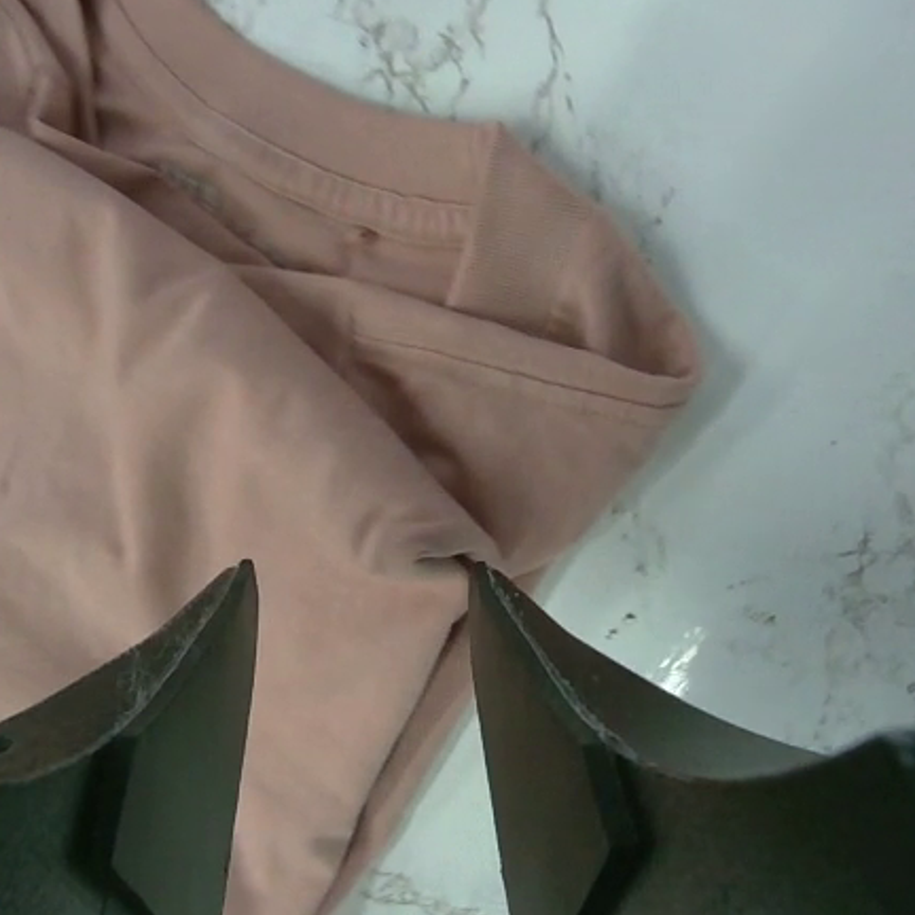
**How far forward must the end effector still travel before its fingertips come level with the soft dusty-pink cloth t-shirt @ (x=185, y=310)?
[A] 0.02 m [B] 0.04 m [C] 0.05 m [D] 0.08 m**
[D] 0.08 m

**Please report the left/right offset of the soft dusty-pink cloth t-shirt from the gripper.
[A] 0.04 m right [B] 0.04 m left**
[B] 0.04 m left

